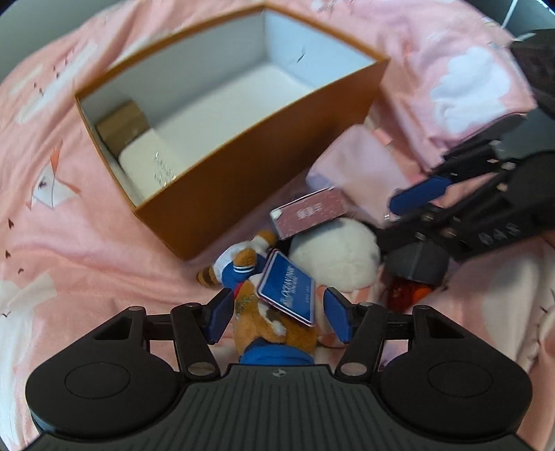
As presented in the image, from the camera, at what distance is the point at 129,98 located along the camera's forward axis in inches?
10.15

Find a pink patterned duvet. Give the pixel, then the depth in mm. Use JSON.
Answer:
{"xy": [69, 242], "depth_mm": 221}

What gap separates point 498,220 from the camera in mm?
88

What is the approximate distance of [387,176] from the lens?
0.246 m

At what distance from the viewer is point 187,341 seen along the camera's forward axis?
2.87 inches

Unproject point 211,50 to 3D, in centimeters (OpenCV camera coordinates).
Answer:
(-9.3, -25.5, 29.0)

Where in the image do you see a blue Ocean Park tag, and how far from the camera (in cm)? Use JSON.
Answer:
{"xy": [290, 289], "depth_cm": 14.7}

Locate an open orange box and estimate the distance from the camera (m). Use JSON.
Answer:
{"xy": [263, 180], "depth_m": 0.234}

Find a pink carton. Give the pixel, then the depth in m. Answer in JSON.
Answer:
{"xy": [310, 213], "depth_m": 0.196}

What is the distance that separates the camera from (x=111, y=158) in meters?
0.235

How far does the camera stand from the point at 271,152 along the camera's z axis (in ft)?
0.674

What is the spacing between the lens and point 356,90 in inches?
8.77

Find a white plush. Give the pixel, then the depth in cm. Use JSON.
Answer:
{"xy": [334, 254], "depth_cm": 19.5}

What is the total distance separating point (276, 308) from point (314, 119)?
165 mm

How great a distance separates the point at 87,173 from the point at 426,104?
46.2 cm

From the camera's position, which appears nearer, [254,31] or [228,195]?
[228,195]

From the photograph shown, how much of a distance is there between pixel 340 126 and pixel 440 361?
0.863ft

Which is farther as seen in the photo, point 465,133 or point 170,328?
point 465,133

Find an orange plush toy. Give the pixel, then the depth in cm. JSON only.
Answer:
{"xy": [270, 325], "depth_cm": 12.9}

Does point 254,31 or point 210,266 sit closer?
point 210,266

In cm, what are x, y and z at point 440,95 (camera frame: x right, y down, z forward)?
(22.9, -19.4, 27.5)

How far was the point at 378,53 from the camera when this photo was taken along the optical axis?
0.225m

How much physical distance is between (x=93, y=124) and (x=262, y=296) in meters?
0.299
